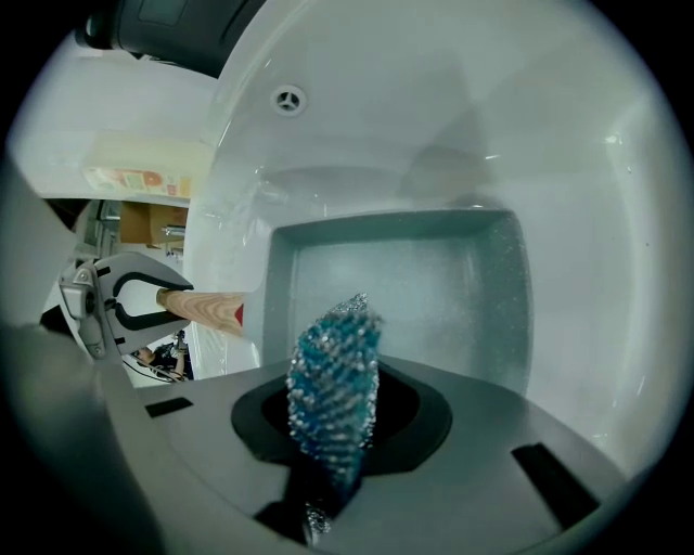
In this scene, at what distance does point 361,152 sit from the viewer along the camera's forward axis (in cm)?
13.1

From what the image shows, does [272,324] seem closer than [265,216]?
Yes

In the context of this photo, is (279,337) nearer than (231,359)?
Yes

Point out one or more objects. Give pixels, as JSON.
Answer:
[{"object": "blue sparkly scrubber", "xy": [333, 391]}]

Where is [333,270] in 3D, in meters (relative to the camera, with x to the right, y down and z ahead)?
(-0.013, -0.005, 0.153)

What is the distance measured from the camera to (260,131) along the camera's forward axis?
10.5 centimetres

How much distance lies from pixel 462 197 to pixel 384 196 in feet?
0.242

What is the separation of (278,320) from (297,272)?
5.1 centimetres

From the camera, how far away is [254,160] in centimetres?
14.3

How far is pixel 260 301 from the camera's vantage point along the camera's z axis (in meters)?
0.129

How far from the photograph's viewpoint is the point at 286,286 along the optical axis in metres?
0.155

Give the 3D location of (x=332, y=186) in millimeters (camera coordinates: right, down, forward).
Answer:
(-16, -98, 168)

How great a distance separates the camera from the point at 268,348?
12.7 cm

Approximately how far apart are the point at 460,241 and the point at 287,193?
0.189 metres

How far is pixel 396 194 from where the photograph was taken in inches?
5.85

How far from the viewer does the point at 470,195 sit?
0.116 metres

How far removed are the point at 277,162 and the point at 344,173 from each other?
2.91 inches
